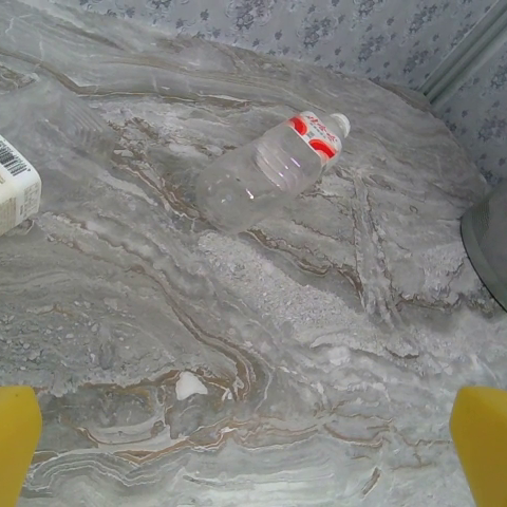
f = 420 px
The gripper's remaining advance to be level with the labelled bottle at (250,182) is 23.6 cm.
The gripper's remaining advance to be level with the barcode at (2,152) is 17.5 cm.
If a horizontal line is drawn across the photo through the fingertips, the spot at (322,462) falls below it.
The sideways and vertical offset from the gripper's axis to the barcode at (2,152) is 14.3 cm to the left and 2.1 cm up.
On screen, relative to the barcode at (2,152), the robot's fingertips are lower.
